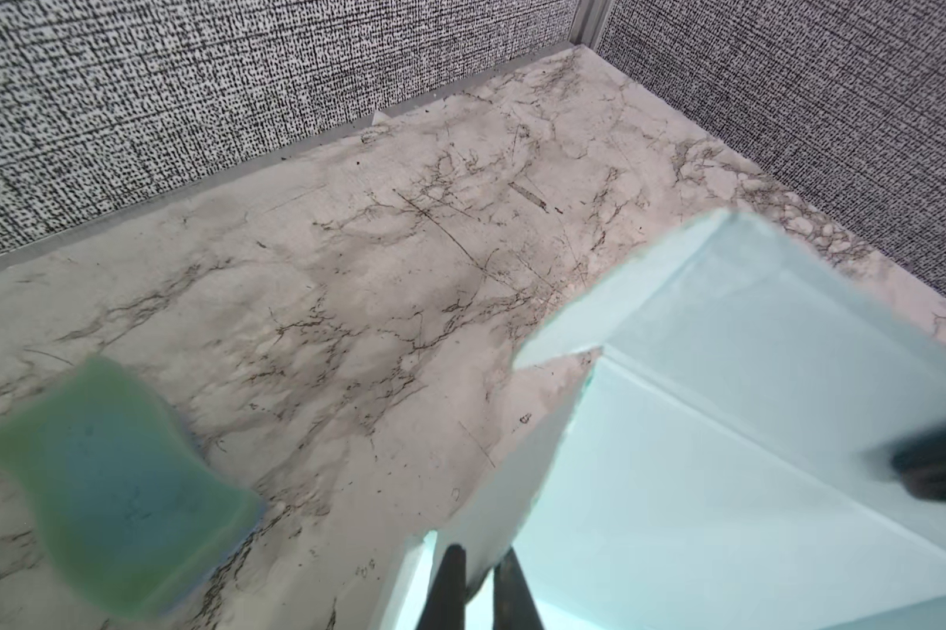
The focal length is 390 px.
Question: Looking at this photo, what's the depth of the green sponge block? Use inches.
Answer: ~6.6 in

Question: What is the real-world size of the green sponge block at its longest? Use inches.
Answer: ~4.3 in

